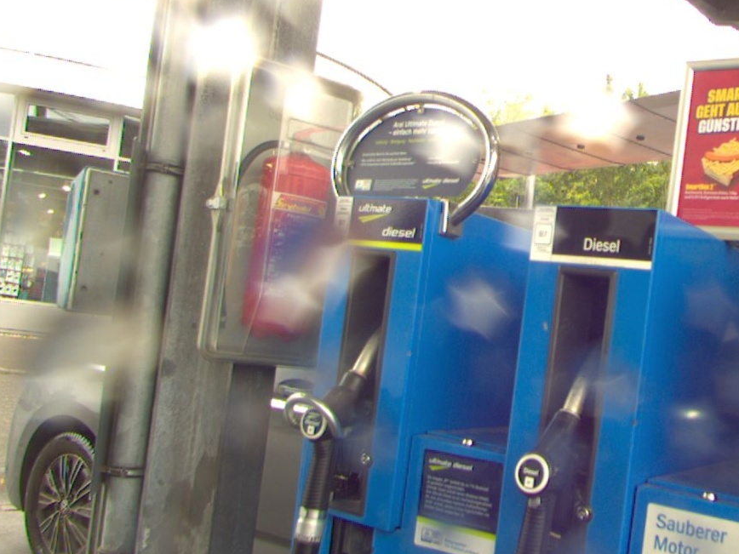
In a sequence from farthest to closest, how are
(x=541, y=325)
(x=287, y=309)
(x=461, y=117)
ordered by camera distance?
(x=287, y=309), (x=541, y=325), (x=461, y=117)

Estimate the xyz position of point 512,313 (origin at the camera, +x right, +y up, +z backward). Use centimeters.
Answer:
(27, -7, -159)

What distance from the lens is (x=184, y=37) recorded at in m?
2.15

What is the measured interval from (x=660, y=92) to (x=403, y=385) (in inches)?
73.9

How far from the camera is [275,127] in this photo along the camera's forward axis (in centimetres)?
201

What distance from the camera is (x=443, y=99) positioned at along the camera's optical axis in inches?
57.3

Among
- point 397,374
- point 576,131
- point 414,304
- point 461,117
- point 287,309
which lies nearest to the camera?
point 461,117

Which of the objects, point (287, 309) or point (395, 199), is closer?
point (395, 199)

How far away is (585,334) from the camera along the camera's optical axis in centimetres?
181

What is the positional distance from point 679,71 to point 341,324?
39.6 inches

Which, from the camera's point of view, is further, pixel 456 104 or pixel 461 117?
pixel 456 104

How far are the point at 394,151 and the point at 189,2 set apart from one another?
1.02 meters

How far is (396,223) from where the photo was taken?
139 centimetres

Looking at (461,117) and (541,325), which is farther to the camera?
(541,325)

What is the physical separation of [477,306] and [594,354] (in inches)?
20.5

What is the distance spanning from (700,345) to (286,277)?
97 cm

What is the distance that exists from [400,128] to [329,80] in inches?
21.1

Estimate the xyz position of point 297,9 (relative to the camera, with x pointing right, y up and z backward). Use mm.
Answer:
(-156, 597, -2055)

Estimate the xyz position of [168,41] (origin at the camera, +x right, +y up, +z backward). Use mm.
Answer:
(-483, 562, -2262)

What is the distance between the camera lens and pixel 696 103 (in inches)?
50.7

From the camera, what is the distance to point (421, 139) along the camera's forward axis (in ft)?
4.92

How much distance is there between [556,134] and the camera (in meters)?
13.8

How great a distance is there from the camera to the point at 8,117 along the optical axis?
669 inches
